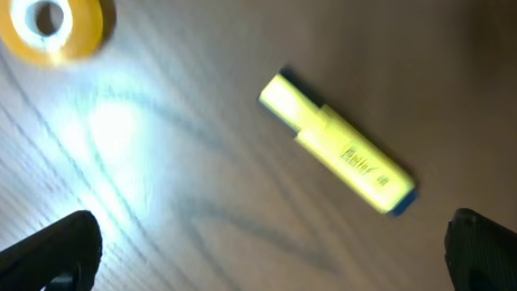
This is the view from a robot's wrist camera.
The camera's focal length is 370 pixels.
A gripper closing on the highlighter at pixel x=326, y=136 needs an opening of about 2.8 cm.
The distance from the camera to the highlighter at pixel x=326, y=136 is 21.7 cm.
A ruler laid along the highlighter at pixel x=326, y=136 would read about 11.7 cm.
